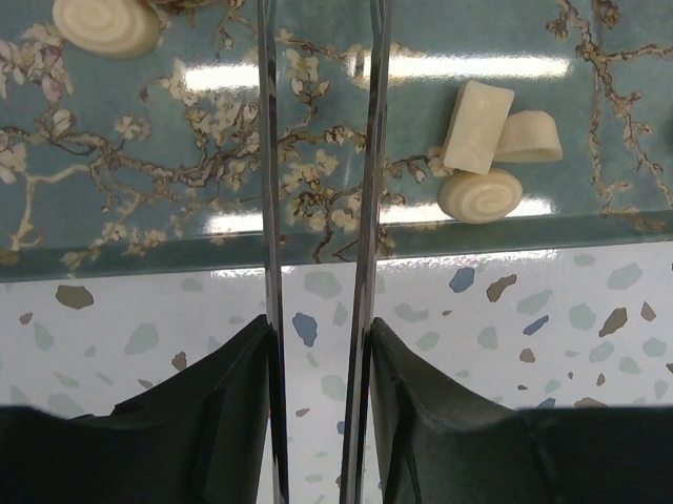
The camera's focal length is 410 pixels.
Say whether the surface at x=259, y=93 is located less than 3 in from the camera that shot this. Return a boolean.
false
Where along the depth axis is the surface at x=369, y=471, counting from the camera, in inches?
approximately 10.4 in
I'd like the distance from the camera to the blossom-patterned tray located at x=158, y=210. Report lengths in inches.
approximately 7.7 in
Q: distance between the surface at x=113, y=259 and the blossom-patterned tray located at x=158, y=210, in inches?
approximately 1.3 in
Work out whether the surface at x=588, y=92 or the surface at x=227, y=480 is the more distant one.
the surface at x=588, y=92
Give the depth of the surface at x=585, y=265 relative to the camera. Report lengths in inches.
approximately 8.7 in
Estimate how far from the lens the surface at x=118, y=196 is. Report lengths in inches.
approximately 7.6 in
